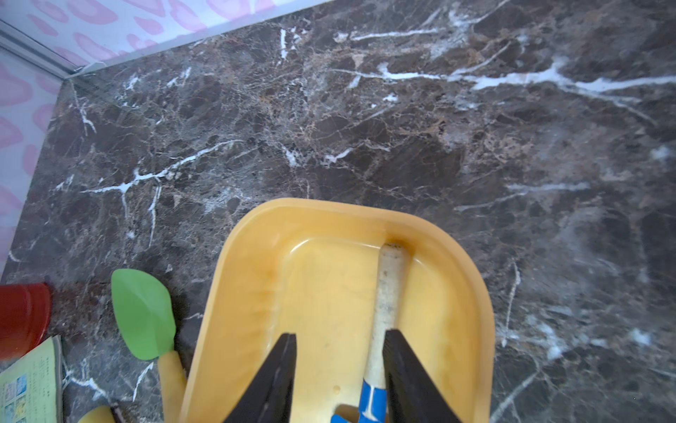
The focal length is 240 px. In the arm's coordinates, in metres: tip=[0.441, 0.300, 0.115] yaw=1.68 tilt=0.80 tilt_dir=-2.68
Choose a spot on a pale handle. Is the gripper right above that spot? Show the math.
Pale handle: pixel (389, 285)
Going straight down, the gripper lands at: (373, 321)
Error right in the picture ≈ 0.014 m
Error up in the picture ≈ 0.023 m
Picture right, in the arm's axes = (cos(yaw), sin(yaw)) = (cos(1.68), sin(1.68)) = (-0.109, 0.994)
Picture up, in the arm's axes = (-sin(yaw), cos(yaw)) = (-0.994, -0.109)
Move = error right · picture right + error up · picture up = 0.014 · (-0.109, 0.994) + 0.023 · (-0.994, -0.109) = (-0.024, 0.011) m
Target = tip + move = (0.441, 0.300) + (-0.024, 0.011) = (0.417, 0.311) m
Distance to move = √((-0.024)² + 0.011²) = 0.026 m
Lined up (within 0.02 m)? 0.026 ≥ 0.02, so no
